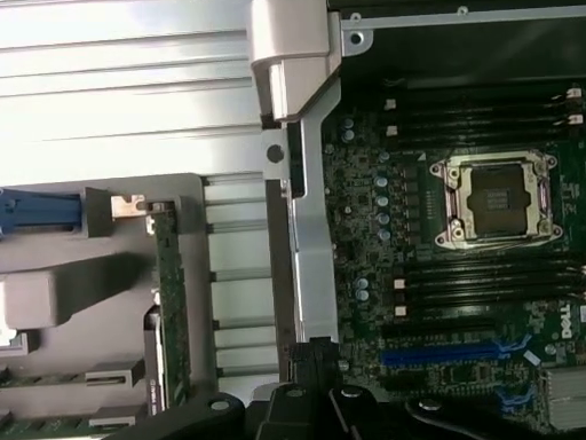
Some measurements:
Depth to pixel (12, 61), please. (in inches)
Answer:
About 14.4 inches from the camera.
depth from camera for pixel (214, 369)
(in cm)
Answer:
Depth: 36.9 centimeters.
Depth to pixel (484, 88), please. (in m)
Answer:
It's roughly 0.354 meters from the lens.
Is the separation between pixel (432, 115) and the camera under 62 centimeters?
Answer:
Yes
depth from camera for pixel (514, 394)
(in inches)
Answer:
About 14.1 inches.
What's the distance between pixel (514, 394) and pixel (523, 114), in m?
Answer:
It comes to 0.222 meters.
